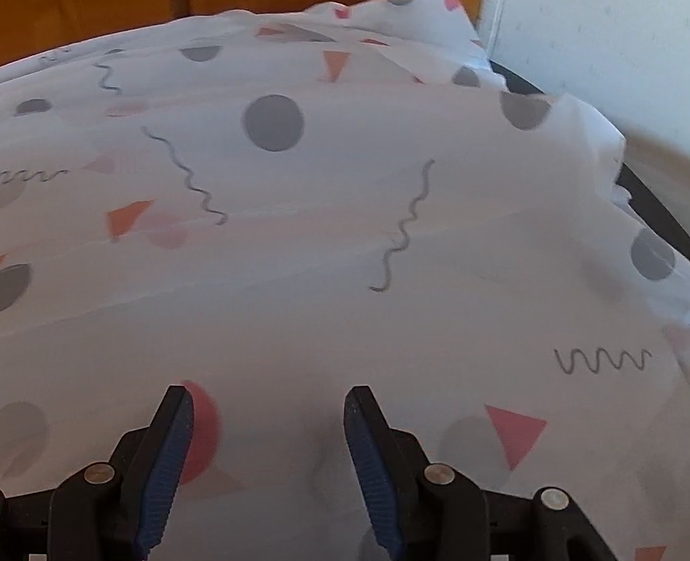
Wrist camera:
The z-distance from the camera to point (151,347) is 13 centimeters.
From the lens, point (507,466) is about 13 centimeters away.
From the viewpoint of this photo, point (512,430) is 14 centimeters away.
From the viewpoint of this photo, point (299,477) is 12 centimeters away.
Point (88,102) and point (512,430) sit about 31 centimeters from each other.
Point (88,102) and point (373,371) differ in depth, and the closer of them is point (373,371).
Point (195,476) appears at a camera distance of 11 centimeters.
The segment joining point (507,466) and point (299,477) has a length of 7 centimeters.
